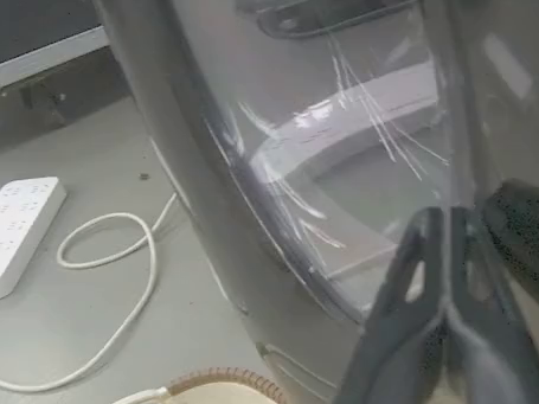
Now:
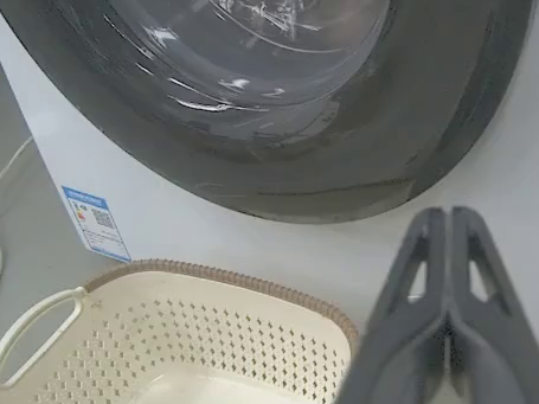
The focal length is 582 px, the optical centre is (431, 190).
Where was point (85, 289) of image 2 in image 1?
[169, 391]
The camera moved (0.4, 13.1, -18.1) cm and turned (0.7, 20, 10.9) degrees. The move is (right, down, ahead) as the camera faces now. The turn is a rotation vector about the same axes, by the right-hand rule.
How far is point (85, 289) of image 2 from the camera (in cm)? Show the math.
Same point in image 1: (169, 391)
Lens distortion: small
With the camera's turn undone = (169, 391) rotated by (-0.7, -20, -10.9) degrees = (-74, 532)
Disparity in y = 532 - 289 = 243 px
Pixels from centre = 532 - 190 = 342 px
Depth = (focal length * move down - pixels from centre * move ahead) / disparity = (582 * 13.1 - 342 * (-18.1)) / 243 = (7624.2 - (-6190.2)) / 243 = 13814.4 / 243 = 56.8 cm
